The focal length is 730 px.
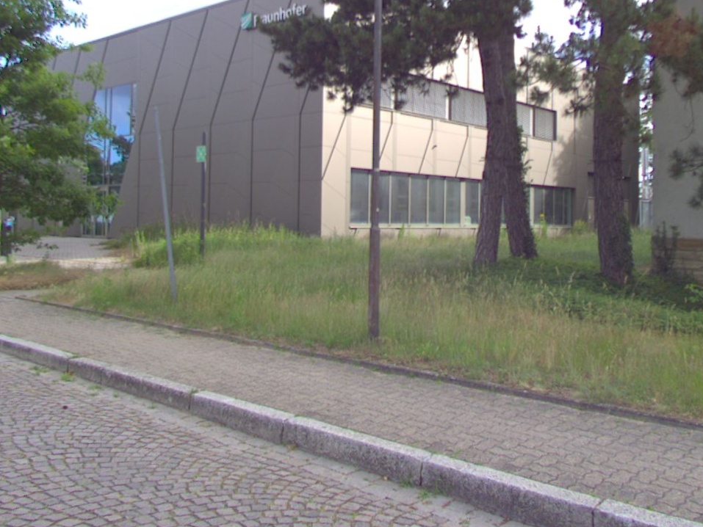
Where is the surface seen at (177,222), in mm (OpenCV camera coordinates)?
(-7006, -1626, 29695)

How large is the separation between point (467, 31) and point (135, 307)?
20.0 feet

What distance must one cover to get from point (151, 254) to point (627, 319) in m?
14.9

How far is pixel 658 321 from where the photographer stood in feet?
28.9

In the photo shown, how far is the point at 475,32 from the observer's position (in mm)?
10157

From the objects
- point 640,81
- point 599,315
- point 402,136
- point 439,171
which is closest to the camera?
point 640,81

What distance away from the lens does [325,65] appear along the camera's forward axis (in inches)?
484

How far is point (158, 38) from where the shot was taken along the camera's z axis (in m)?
33.0

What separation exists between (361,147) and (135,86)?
1314 cm

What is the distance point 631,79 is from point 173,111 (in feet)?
87.3

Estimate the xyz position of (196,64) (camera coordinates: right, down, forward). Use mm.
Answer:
(-6669, -8315, 31092)

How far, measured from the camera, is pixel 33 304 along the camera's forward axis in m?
11.8

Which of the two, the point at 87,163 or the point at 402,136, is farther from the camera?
the point at 402,136

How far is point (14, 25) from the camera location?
49.8ft

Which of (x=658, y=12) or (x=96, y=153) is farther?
(x=96, y=153)

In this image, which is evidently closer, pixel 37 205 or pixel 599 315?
pixel 599 315

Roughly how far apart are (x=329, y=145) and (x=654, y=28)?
707 inches

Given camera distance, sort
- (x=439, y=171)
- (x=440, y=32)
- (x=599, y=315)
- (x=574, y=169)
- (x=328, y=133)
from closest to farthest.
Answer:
1. (x=599, y=315)
2. (x=440, y=32)
3. (x=328, y=133)
4. (x=439, y=171)
5. (x=574, y=169)

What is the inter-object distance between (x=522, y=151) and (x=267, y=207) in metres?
12.7

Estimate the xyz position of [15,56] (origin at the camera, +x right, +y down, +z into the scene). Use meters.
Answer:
(-7.16, -4.29, 15.41)

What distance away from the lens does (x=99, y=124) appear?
589 inches

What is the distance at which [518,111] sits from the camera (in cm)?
1767

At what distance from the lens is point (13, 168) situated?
1420 centimetres
